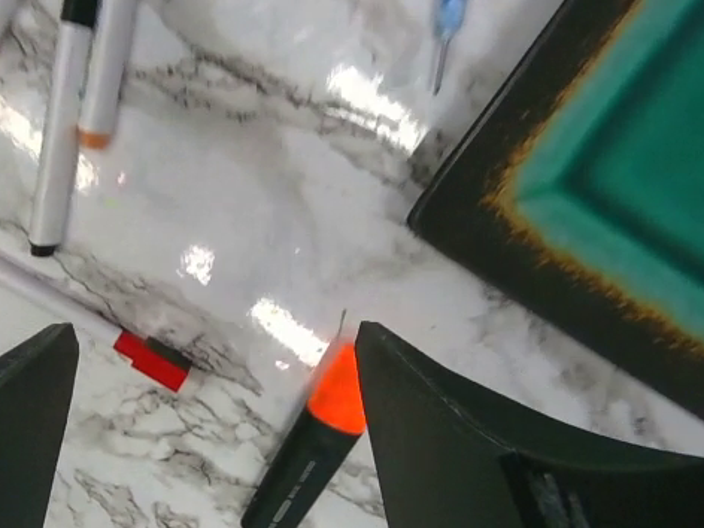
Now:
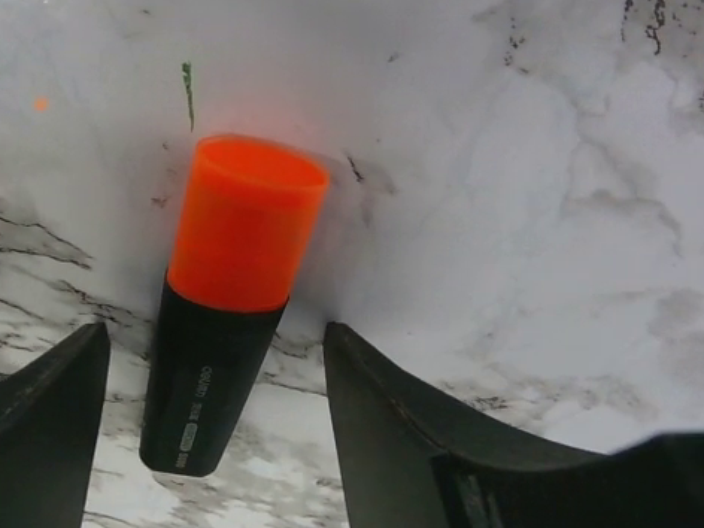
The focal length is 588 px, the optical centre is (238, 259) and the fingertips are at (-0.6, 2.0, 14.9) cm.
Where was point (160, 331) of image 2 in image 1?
[288, 437]
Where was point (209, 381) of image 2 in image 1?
[310, 471]
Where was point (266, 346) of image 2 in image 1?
[342, 459]
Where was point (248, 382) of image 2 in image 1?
[325, 480]
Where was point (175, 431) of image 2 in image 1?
[275, 505]
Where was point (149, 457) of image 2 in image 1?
[250, 523]
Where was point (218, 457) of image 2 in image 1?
out of view
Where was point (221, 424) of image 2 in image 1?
[301, 507]
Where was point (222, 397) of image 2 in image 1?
[310, 486]
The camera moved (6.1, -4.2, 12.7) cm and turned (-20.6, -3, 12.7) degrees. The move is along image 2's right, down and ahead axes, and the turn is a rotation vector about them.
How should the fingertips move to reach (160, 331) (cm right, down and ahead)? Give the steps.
Same point in image 1: (288, 437)
Lens distortion: small
With the camera's turn undone = (288, 437) rotated by (20.6, 3, -12.7) degrees = (331, 204)
Disparity in x = 331 - 160 = 171 px
Pixels from centre = 331 - 238 = 93 px
Depth = (focal length * move right - pixels from centre * move ahead) / disparity = (588 * 6.1 - 93 * 12.7) / 171 = (3586.8 - 1181.1) / 171 = 2405.7 / 171 = 14.1 cm
Right of the camera = (x - centre x) * depth / focal length = (160 - 238) * 14.1 / 588 = -1.9 cm
Down from the camera = (y - centre y) * depth / focal length = (331 - 259) * 14.1 / 588 = 1.7 cm
Offset = (right, down, depth) - fingertips = (-1.9, 1.7, 14.1) - (-0.6, 2.0, 14.9) = (-1.3, -0.3, -0.8) cm
Between the fingers? yes
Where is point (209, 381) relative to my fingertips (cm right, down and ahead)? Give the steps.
Same point in image 1: (310, 471)
Lens distortion: small
With the camera's turn undone = (310, 471) rotated by (20.6, 3, -12.7) degrees = (357, 230)
Disparity in y = 230 - 381 = -151 px
Pixels from centre = 230 - 259 = -29 px
Depth = (focal length * move down - pixels from centre * move ahead) / disparity = (588 * (-4.2) - (-29) * 12.7) / (-151) = (-2469.6 - (-368.3)) / (-151) = -2101.3 / (-151) = 13.9 cm
Right of the camera = (x - centre x) * depth / focal length = (209 - 238) * 13.9 / 588 = -0.7 cm
Down from the camera = (y - centre y) * depth / focal length = (381 - 259) * 13.9 / 588 = 2.9 cm
Offset = (right, down, depth) - fingertips = (-0.7, 2.9, 13.9) - (-0.6, 2.0, 14.9) = (-0.1, 0.9, -1.0) cm
Between the fingers? yes
